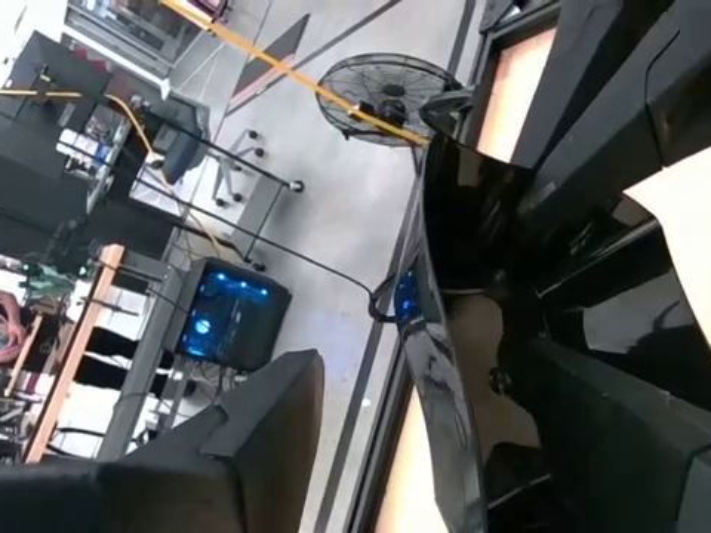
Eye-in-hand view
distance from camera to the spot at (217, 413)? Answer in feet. 0.2 feet
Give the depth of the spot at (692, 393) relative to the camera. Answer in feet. 0.4 feet
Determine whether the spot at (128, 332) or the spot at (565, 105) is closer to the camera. The spot at (565, 105)
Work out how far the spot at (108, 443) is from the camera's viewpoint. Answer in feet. 7.8 feet
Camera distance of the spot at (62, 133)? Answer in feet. 7.6 feet
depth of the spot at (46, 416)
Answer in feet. 7.2 feet
